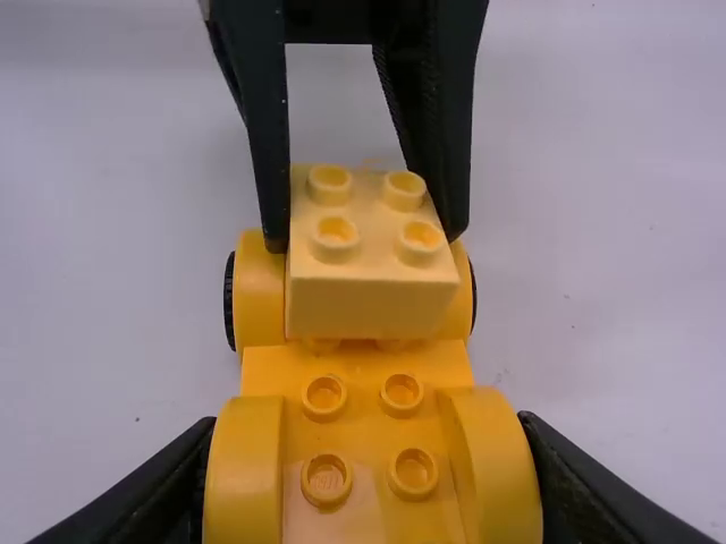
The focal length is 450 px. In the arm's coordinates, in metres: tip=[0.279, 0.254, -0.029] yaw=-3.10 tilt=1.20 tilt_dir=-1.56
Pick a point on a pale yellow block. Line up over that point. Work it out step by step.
Pale yellow block: pixel (369, 266)
Going straight down, the gripper lands at: (367, 440)
Error right in the picture ≈ -0.002 m
Error up in the picture ≈ 0.020 m
Picture right, in the arm's axes = (cos(yaw), sin(yaw)) = (cos(-3.10), sin(-3.10)) = (-0.999, -0.042)
Picture up, in the arm's axes = (-sin(yaw), cos(yaw)) = (0.042, -0.999)
Move = error right × picture right + error up × picture up = -0.002 × (-0.999, -0.042) + 0.020 × (0.042, -0.999) = (0.003, -0.020) m
Goal = tip + move = (0.279, 0.254) + (0.003, -0.020) = (0.282, 0.234) m
Distance to move = √(0.003² + (-0.020)²) = 0.02022 m
Lined up before the move (within 0.02 m)? 0.02022 ≥ 0.02, so no
